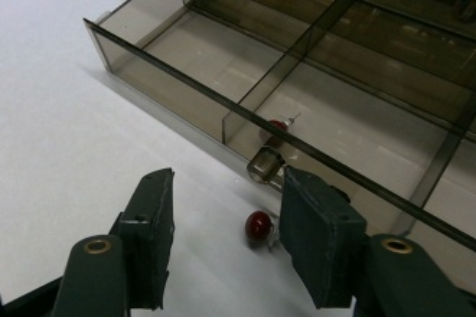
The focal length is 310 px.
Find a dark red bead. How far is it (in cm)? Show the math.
Pixel: (258, 226)
Endpoints: (258, 211), (258, 241)
Size in the image = 241 - 211 = 30 px
Actual size ≈ 1.1 cm
Distance from the camera = focal length × actual size / size in the image = 310 × 1.1 / 30 = 11.4 cm
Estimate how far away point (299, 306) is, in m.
0.10
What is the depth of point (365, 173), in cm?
12.5
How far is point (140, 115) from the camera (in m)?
0.15
